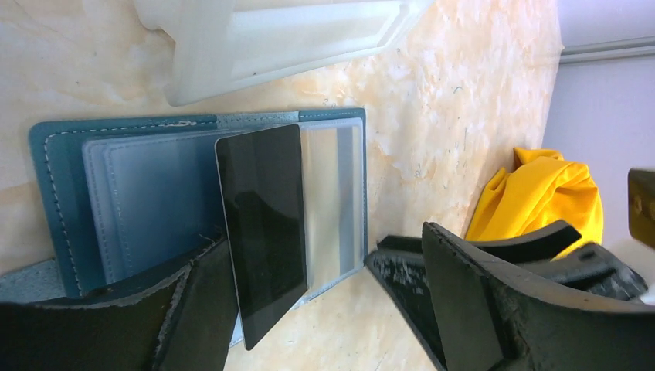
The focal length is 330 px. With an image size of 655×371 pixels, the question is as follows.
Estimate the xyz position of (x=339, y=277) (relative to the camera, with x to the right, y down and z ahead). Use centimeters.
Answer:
(0.4, 5.8, 21.3)

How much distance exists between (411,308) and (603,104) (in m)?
0.70

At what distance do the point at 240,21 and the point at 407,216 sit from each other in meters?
0.21

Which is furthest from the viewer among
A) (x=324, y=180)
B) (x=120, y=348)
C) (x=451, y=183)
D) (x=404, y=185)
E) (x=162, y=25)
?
(x=451, y=183)

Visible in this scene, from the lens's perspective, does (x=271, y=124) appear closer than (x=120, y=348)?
No

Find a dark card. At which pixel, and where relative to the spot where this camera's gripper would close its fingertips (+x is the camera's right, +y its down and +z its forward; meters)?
[263,224], offset (-0.029, -0.003, -0.011)

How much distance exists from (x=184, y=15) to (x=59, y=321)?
66 millimetres

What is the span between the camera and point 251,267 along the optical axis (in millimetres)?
135

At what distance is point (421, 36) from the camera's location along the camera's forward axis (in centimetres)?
24.9

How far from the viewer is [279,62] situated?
115 mm

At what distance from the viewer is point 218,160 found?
0.11 metres

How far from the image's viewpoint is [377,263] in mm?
201

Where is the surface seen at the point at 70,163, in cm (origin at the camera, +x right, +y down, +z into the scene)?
(-8.1, -0.7, 10.2)

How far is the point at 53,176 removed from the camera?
9.9 centimetres

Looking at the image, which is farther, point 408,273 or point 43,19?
point 408,273

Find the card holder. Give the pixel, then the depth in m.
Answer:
(54, 193), 0.100 m

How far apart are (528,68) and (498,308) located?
52.9cm

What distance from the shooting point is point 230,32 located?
87 mm

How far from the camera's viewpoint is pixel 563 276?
0.15 m
